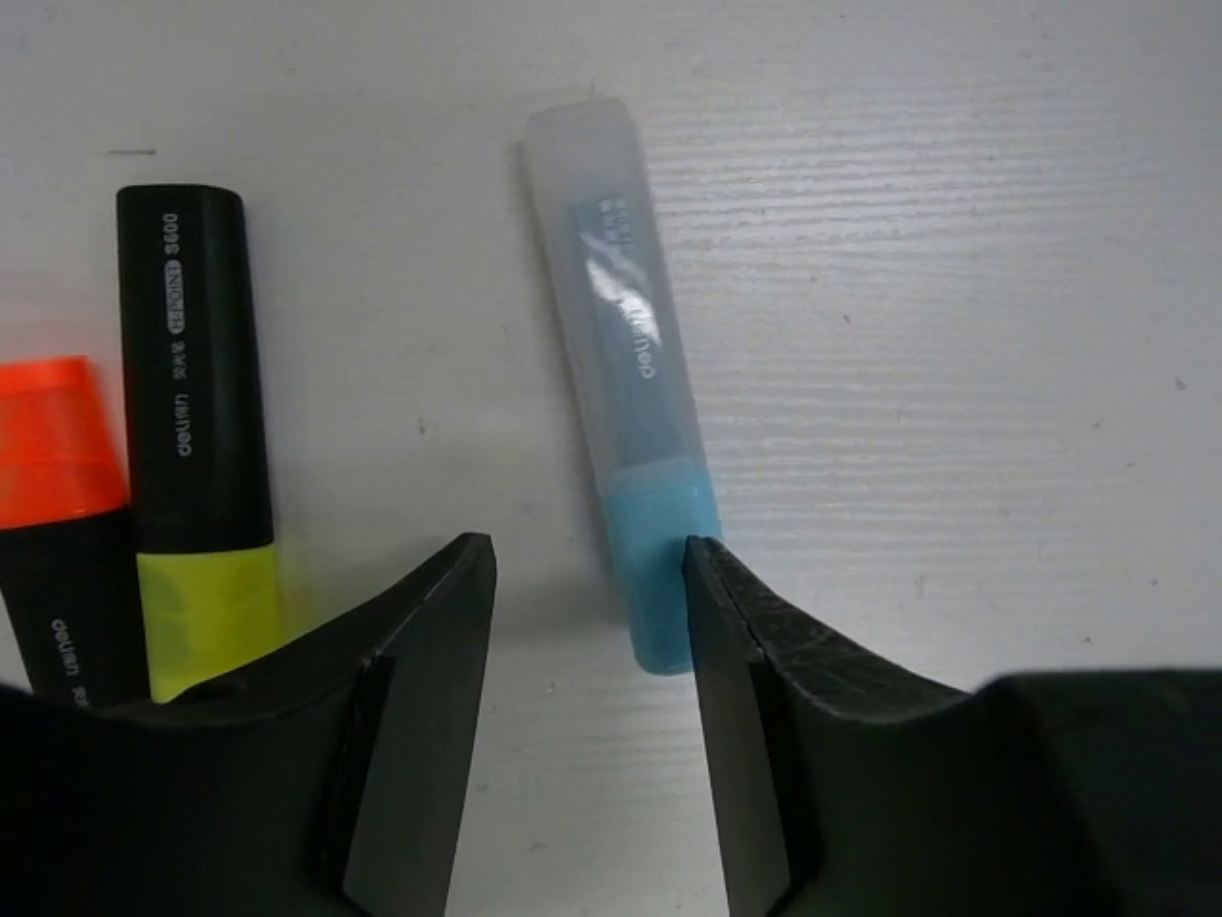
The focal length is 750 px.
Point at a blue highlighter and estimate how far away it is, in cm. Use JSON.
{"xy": [583, 148], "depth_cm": 15.4}
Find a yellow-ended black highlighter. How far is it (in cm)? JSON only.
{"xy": [197, 447], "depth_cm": 14.7}
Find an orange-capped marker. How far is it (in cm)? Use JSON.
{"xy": [69, 591], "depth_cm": 14.9}
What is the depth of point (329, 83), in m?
0.153
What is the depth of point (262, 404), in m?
0.156
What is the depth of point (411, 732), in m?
0.092
